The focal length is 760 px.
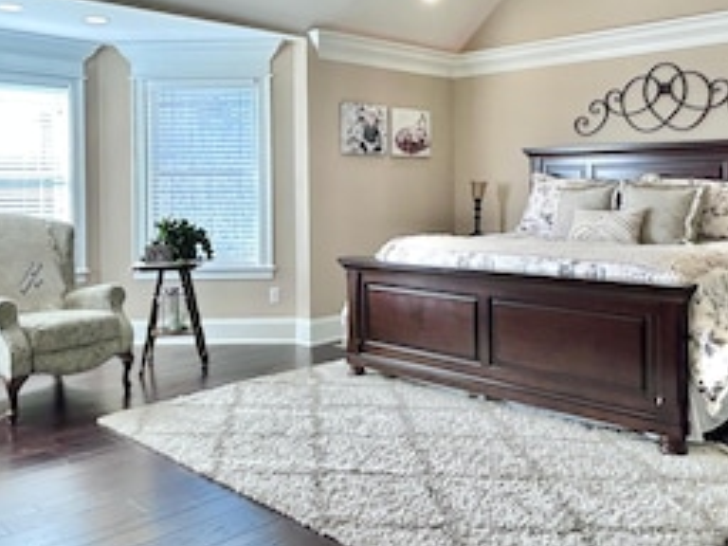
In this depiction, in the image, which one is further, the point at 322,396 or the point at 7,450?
the point at 322,396

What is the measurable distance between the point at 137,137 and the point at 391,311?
8.91 feet

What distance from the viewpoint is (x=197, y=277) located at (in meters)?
6.14

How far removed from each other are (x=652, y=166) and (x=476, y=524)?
3.67 metres

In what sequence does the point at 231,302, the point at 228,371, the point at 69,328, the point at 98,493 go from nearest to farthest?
1. the point at 98,493
2. the point at 69,328
3. the point at 228,371
4. the point at 231,302

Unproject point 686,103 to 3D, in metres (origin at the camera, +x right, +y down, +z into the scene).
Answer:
(2.36, -1.27, 5.52)

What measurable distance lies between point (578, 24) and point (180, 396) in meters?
4.25

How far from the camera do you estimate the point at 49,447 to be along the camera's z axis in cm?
363

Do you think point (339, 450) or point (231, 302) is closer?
point (339, 450)

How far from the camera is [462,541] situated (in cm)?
268

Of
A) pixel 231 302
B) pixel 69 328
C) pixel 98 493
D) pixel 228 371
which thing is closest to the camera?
pixel 98 493

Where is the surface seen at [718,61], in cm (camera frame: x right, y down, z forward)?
(252, -154, 535)

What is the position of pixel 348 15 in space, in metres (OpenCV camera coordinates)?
(-0.14, -2.08, 5.84)

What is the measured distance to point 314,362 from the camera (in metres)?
5.39

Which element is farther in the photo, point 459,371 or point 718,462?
point 459,371

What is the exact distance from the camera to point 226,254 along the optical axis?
6152mm

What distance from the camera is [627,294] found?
3.62m

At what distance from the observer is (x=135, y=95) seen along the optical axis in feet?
19.4

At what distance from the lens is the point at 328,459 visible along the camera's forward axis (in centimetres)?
344

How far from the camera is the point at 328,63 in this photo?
599 centimetres

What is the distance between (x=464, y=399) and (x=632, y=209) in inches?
67.0

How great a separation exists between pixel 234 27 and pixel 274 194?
4.50 ft

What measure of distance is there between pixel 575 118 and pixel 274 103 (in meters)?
2.48
